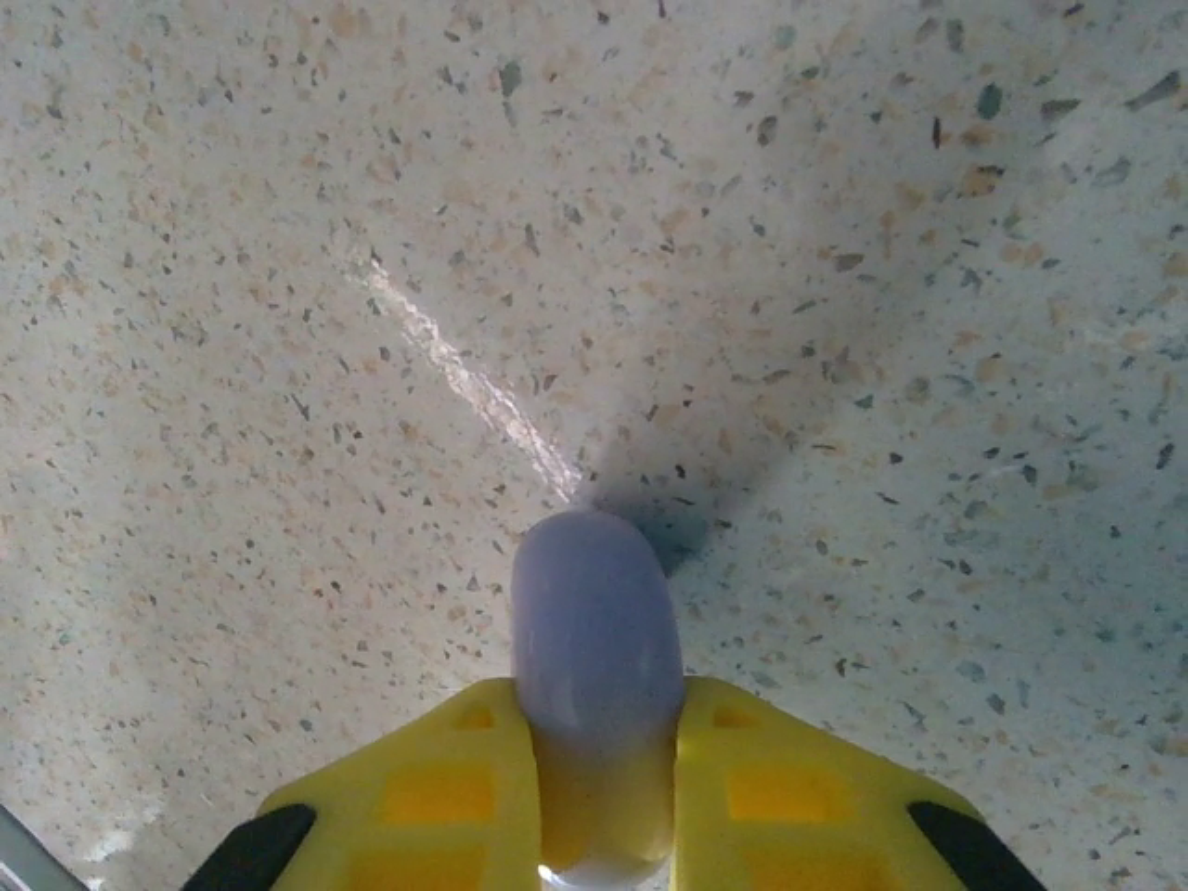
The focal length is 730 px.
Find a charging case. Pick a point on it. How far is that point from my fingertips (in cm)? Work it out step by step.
Where the fingertips would meet: pixel (607, 723), depth ≈ 9.3 cm
Charging case: pixel (594, 632), depth ≈ 8.2 cm
Ahead = object depth - fingertip depth = 8.2 - 9.3 = -1.1 cm
Right of the fingertips ≈ -0.2 cm
Down from the fingertips ≈ -1.4 cm
Total distance = √(ahead² + right² + down²) = √((-1.1)² + (-0.2)² + (-1.4)²) = 1.8 cm
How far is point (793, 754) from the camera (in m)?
0.07
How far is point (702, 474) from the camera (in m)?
0.11
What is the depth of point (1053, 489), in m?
0.09
